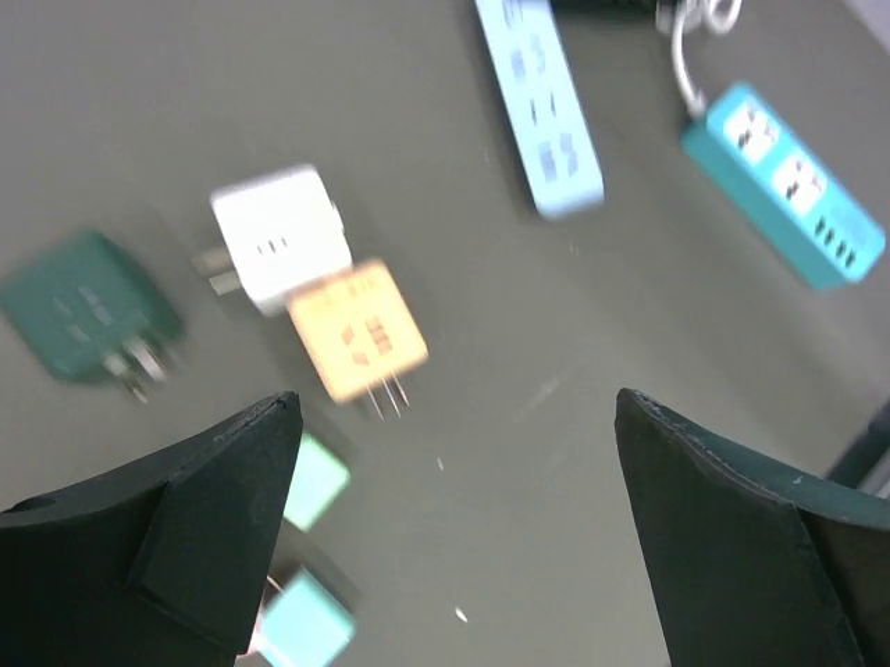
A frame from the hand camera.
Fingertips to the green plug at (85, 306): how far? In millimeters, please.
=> approx. 215 millimeters
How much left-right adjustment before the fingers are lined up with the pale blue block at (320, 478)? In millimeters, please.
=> left: 74 millimeters
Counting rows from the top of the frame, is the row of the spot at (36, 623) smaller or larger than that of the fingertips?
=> larger
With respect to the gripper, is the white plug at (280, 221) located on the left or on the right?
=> left
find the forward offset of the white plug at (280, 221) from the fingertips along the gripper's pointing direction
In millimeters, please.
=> approx. 146 millimeters
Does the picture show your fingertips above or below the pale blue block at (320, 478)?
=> above
